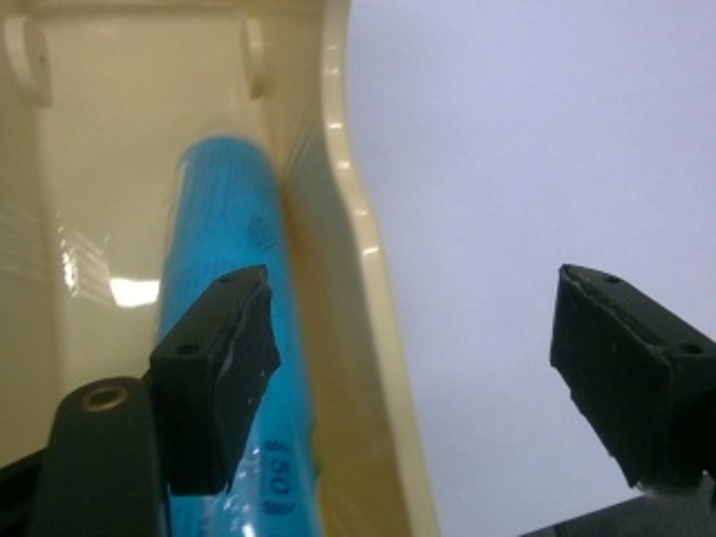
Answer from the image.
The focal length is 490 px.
**which one is more distant the surface at 598,294 or the surface at 92,372**
My answer is the surface at 92,372.

**How far back from the lens is the surface at 83,148 (inches)?**
It's roughly 11.9 inches from the lens.

**Please determine how far apart the surface at 582,146 and the surface at 83,148 are. Answer in inches.**
Straight line: 14.7 inches.

**Is the separation between the surface at 582,146 and the camera under 6 inches? Yes or no?**
No

**am i right that the surface at 25,110 is further from camera than the surface at 347,247
Yes or no?**
Yes

**How far are the surface at 421,298 and the surface at 92,372 from each other (inches)?**
Around 8.4 inches, point to point.

**What's the camera depth reading for the surface at 421,298 (inches)?**
The depth is 13.6 inches.

